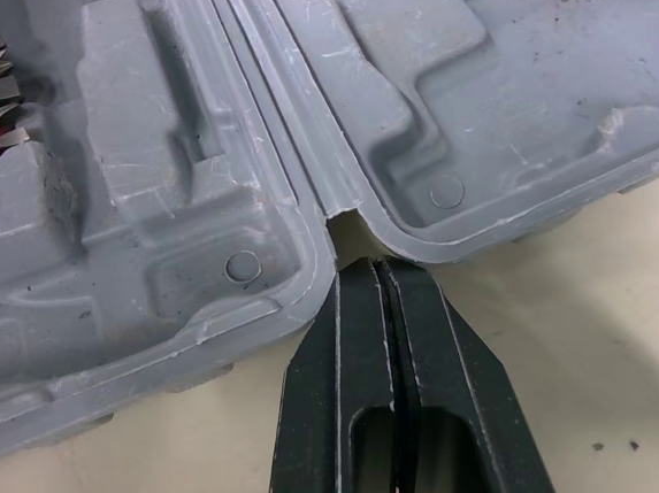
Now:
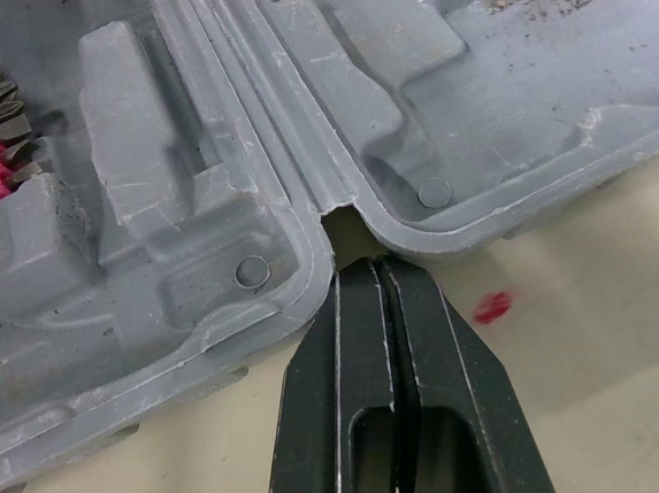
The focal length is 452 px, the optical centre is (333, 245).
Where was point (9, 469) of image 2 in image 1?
moved
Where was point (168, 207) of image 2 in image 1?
moved
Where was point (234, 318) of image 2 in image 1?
moved
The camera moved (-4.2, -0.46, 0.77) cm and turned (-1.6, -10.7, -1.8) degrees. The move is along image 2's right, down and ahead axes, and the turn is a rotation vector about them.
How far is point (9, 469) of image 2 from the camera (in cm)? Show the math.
In image 1: it moved, so can't triangulate
Depth by eye ≈ 8.0 cm
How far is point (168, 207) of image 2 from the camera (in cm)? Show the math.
In image 1: it moved, so can't triangulate
Depth by eye ≈ 10.0 cm
